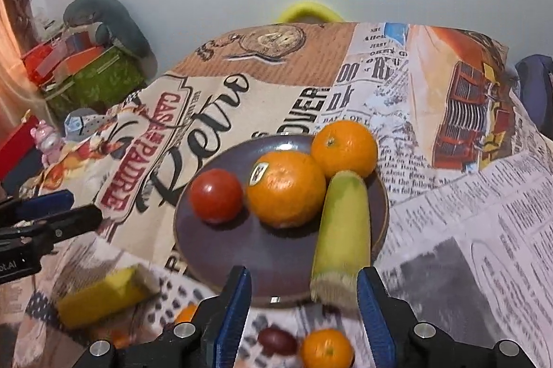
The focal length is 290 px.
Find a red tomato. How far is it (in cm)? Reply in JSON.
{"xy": [217, 194], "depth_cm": 24.1}
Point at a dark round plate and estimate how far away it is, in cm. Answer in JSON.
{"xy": [225, 251], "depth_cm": 24.4}
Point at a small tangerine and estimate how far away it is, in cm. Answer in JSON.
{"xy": [327, 352], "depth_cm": 16.5}
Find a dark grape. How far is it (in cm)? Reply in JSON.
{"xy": [278, 340], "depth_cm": 18.2}
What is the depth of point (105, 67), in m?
1.140
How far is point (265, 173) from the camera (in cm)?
22.6
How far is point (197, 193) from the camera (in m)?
0.242
